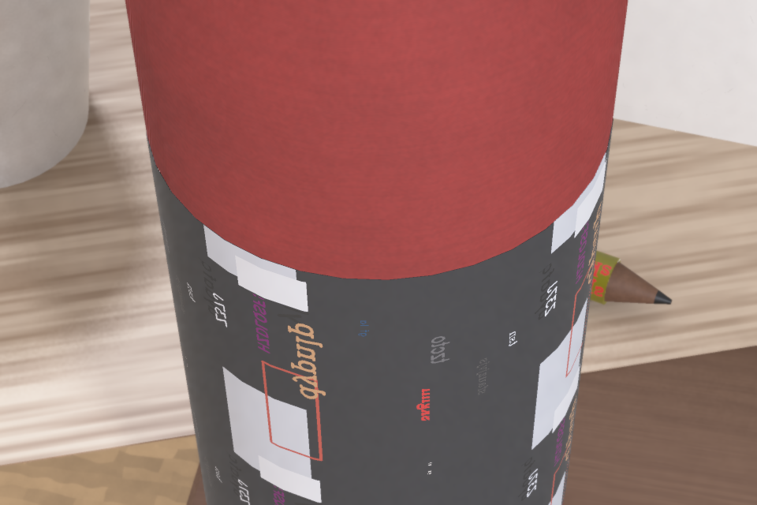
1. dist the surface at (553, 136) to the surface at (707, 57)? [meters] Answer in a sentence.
The straight-line distance between the surface at (553, 136) and the surface at (707, 57) is 0.224 m.
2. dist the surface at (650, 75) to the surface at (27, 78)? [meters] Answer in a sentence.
The straight-line distance between the surface at (650, 75) and the surface at (27, 78) is 0.165 m.
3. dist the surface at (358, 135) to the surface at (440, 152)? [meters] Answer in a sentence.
The straight-line distance between the surface at (358, 135) and the surface at (440, 152) is 0.012 m.
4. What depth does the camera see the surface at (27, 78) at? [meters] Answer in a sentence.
Looking through the camera, the surface at (27, 78) is about 0.445 m away.
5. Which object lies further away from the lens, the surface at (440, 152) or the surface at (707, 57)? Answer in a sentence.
Ranking the surface at (440, 152) and the surface at (707, 57) by depth, the farther comes out as the surface at (707, 57).
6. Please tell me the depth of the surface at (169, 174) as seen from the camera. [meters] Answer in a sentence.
From the viewpoint of this photo, the surface at (169, 174) is 0.271 m away.
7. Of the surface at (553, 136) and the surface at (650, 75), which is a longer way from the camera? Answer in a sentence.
Comparing how far the surface at (553, 136) and the surface at (650, 75) are from the camera, the farther is the surface at (650, 75).
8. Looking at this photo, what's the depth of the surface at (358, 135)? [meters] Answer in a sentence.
The camera is separated from the surface at (358, 135) by 0.239 m.
